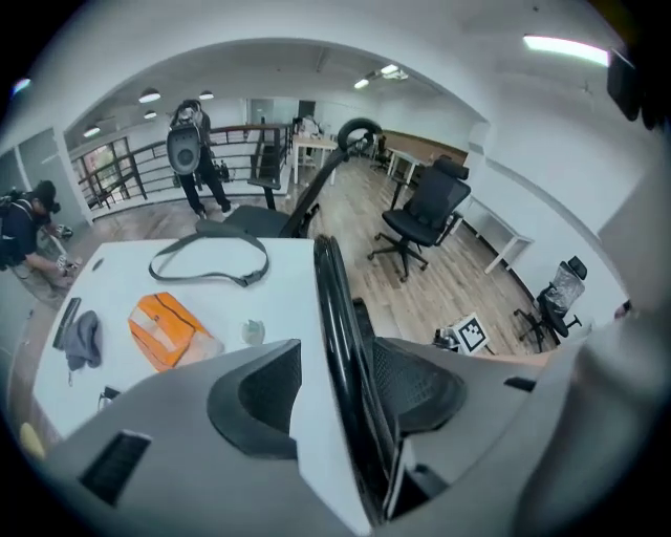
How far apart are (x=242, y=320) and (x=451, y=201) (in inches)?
70.84

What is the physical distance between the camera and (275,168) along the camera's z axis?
210.0 centimetres

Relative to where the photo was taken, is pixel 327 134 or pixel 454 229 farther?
pixel 327 134

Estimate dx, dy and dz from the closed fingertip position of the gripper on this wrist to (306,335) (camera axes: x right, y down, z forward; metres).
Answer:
(-0.059, 0.078, 0.161)

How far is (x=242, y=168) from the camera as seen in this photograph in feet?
6.65

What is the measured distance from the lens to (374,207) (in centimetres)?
248.8

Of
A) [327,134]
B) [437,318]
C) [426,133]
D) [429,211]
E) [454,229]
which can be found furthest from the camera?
[327,134]

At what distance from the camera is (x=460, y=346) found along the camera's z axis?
23.2cm

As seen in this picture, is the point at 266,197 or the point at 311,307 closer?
the point at 311,307

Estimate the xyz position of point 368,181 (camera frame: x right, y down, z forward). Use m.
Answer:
(0.811, -1.951, 3.497)

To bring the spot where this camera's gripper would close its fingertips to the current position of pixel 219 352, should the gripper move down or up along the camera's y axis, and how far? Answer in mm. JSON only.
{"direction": "down", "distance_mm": 96}

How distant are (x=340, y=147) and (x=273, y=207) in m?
0.78

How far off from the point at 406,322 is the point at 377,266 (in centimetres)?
59.3

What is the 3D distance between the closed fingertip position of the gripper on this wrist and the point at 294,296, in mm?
232

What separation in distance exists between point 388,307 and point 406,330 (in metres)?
0.23

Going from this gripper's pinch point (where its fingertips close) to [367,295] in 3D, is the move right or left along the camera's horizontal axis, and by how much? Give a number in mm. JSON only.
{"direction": "right", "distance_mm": 262}

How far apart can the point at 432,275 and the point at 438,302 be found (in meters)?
0.36

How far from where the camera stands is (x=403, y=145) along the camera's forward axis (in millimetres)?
4272

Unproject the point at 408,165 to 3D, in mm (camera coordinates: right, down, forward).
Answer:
(2333, -3112, 4270)

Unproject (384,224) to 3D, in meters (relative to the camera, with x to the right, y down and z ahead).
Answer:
(0.694, -0.538, 2.124)

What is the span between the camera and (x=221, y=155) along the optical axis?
176.1 cm

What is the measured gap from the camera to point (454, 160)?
9.091 feet

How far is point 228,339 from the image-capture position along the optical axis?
0.23m

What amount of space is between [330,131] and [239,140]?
4.96m

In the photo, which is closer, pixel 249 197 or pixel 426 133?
pixel 249 197

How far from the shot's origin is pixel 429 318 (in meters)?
1.19

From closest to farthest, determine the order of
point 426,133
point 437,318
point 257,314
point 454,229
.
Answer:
point 257,314 → point 437,318 → point 454,229 → point 426,133
